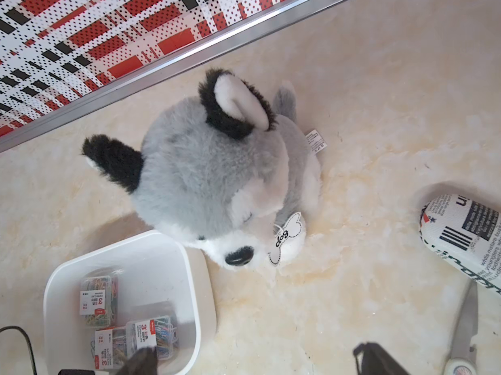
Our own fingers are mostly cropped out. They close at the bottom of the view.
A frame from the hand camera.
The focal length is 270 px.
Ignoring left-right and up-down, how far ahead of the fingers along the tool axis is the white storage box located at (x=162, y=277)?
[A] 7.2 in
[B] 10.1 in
[B]
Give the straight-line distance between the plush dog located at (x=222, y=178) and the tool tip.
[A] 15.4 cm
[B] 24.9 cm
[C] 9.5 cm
[C]
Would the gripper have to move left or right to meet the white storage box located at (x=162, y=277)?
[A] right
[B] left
[B]
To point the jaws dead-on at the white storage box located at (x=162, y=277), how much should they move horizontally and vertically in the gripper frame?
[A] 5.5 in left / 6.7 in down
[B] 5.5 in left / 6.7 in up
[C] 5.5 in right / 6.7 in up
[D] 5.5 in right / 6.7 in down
[A]
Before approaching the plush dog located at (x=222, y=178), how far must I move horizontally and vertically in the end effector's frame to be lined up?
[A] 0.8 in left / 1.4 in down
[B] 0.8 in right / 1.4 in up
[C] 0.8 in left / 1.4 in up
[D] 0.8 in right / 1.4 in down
[C]
